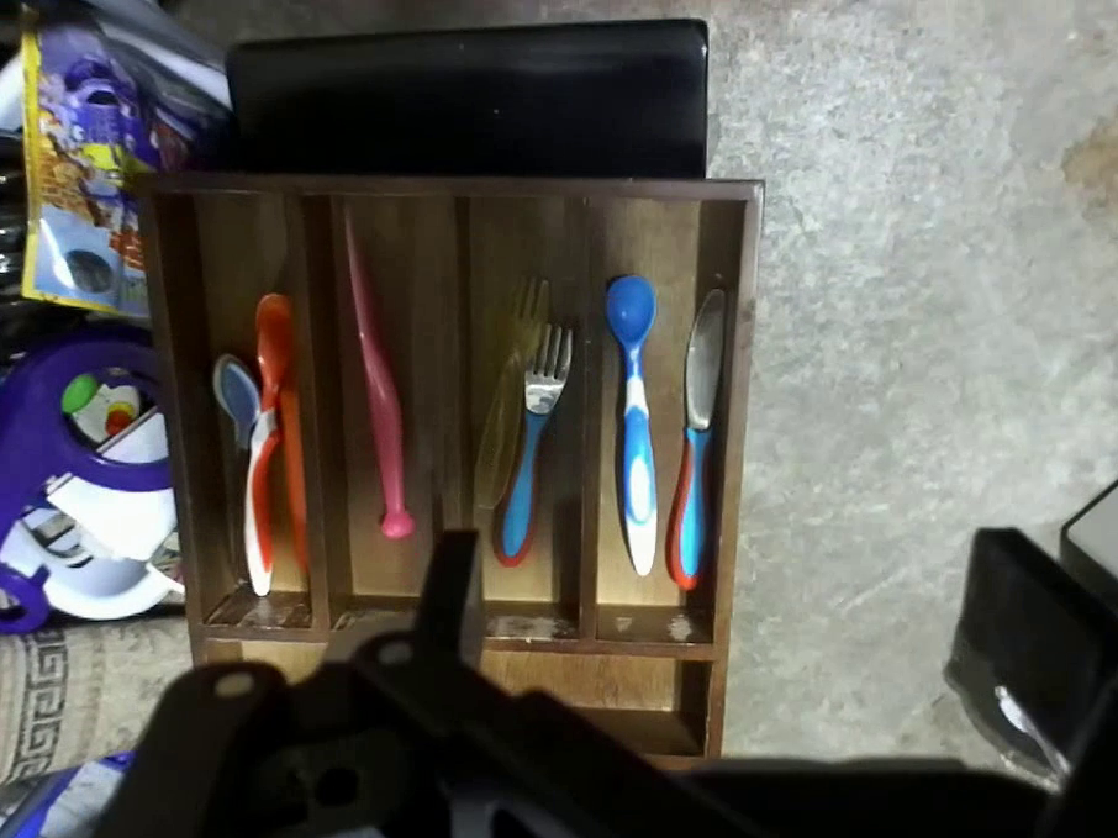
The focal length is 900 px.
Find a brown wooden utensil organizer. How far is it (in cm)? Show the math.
Position in the image: (610, 639)
Opposite edges: (174, 465), (739, 473)
Apparent size = √((739 − 174)² + (473 − 465)²) = 565 px
Real size ≈ 28.6 cm
Depth = focal length × real size / apparent size = 900 × 28.6 / 565 = 45.6 cm
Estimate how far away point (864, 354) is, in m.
1.145
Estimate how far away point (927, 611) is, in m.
1.246
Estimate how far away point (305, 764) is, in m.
0.110
